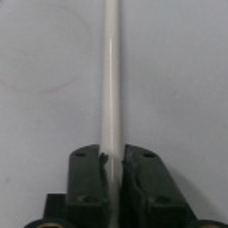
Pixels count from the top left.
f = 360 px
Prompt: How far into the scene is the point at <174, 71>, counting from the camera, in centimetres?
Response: roughly 13.0 centimetres

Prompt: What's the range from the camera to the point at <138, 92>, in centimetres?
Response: roughly 12.5 centimetres

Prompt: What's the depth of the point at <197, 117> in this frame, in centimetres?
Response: roughly 12.2 centimetres

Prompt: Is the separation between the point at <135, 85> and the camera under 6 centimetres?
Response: no

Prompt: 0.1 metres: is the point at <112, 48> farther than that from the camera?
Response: yes

